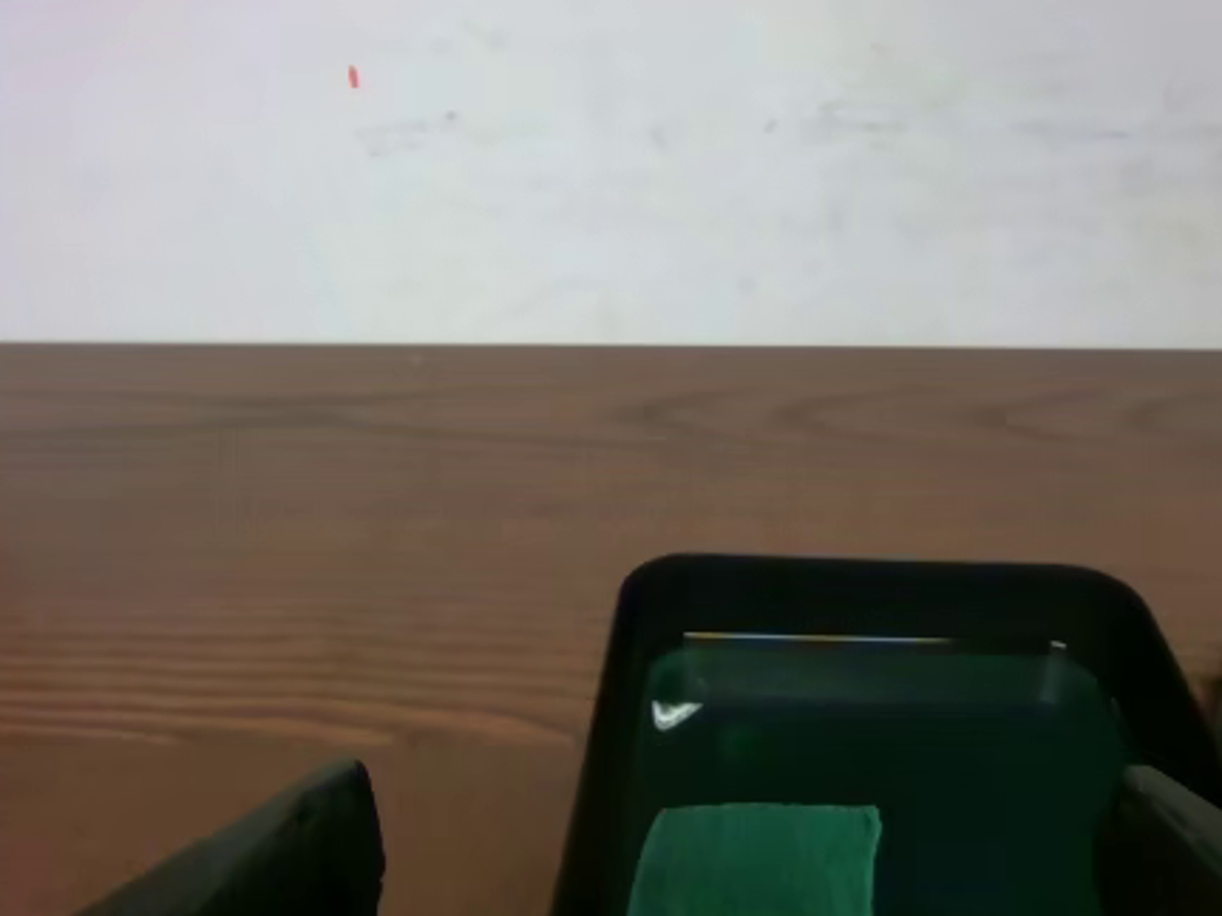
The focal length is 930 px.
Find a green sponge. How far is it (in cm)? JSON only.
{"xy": [749, 908], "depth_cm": 23.6}
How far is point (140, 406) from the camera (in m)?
0.53
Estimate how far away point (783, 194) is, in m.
0.56
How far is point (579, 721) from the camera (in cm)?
33.0
